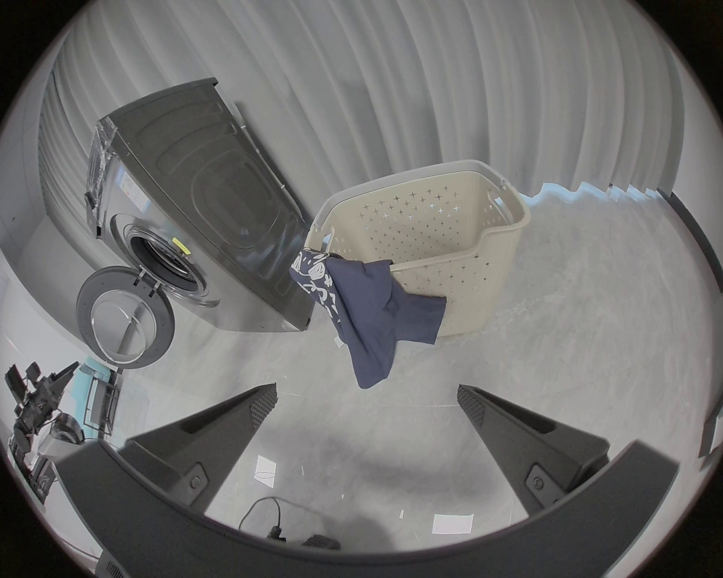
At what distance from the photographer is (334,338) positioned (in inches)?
25.10

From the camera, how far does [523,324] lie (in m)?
0.434

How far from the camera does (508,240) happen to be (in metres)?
0.231

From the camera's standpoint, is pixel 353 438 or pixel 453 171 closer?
pixel 453 171

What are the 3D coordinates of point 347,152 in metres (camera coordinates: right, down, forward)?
(-0.059, -0.543, 0.681)

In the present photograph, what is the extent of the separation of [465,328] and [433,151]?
0.621 meters

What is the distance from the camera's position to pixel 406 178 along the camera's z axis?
16.09 inches

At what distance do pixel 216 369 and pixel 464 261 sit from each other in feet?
3.525

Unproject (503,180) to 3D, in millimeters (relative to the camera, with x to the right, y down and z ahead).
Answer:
(249, -191, 273)

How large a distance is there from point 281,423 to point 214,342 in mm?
669

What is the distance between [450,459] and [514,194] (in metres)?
0.545

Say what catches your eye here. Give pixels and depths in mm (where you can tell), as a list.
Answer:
- shirt (369, 308): 315 mm
- cable (279, 519)

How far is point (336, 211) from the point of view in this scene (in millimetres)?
470

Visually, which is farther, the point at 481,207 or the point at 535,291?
the point at 535,291

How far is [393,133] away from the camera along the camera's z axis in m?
0.570

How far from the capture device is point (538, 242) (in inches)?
21.43

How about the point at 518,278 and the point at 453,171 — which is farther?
the point at 518,278

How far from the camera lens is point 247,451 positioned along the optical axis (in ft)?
1.580
